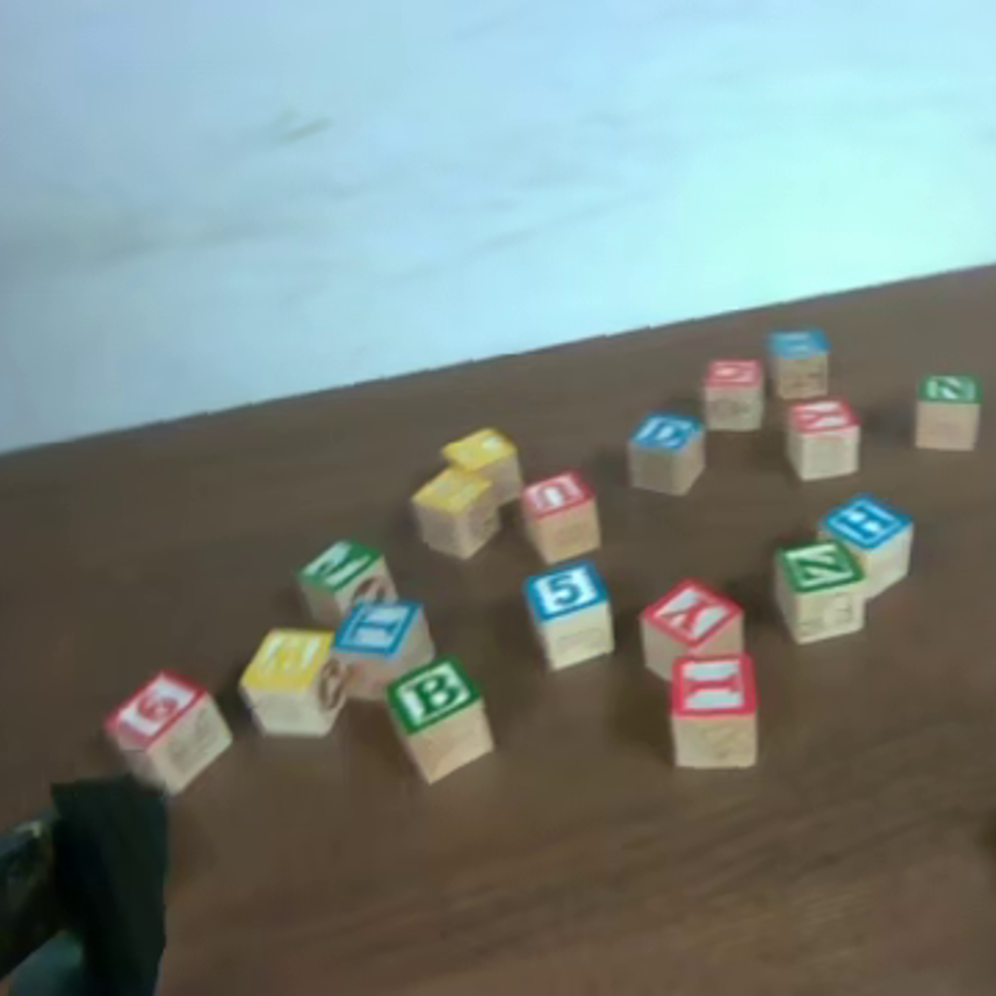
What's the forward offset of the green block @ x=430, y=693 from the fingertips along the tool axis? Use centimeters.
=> 20.8 centimeters.
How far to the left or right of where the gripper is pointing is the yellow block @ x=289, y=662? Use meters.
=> Left: 0.131 meters.
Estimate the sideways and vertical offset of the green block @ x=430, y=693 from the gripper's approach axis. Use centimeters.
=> Left: 6.8 centimeters, down: 14.8 centimeters.
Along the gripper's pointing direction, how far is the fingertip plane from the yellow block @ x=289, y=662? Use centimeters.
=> 23.1 centimeters.
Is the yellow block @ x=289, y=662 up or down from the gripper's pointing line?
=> Down.
